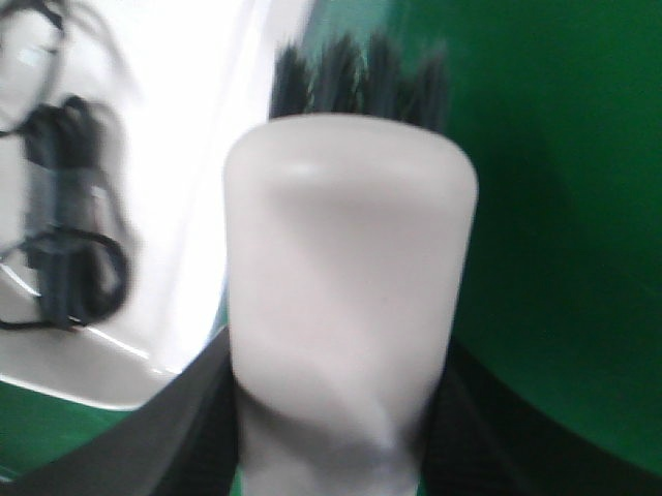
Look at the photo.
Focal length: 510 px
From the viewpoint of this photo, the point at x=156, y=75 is 0.221 meters away.
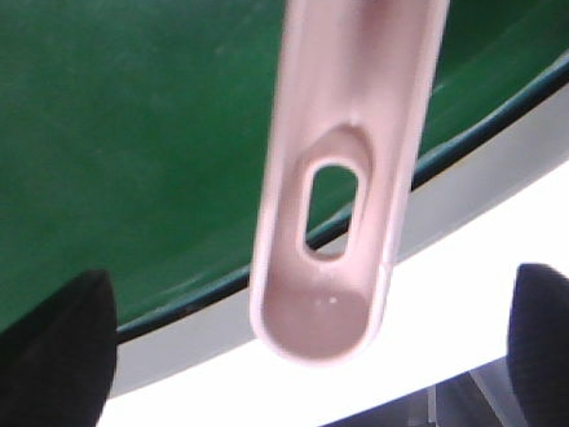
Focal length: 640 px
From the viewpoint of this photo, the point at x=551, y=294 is 0.107 meters away.
